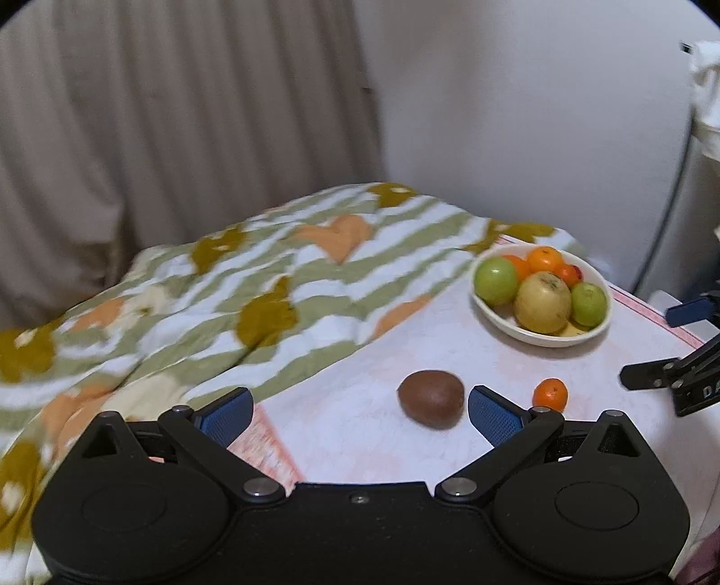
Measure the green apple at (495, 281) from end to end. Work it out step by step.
True span ≈ 5.5 cm
Opposite edges: (490, 257), (500, 305)
Apparent span = √((500 - 490)² + (305 - 257)²) = 49 px
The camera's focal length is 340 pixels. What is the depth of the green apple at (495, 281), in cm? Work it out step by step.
Depth = focal length · true span / apparent span = 340 · 5.5 / 49 = 38.2 cm
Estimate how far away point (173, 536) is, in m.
0.042
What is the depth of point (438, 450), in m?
0.280
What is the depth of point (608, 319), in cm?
31.4
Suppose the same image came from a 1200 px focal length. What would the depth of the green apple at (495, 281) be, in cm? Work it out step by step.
Depth = focal length · true span / apparent span = 1200 · 5.5 / 49 = 134.7 cm
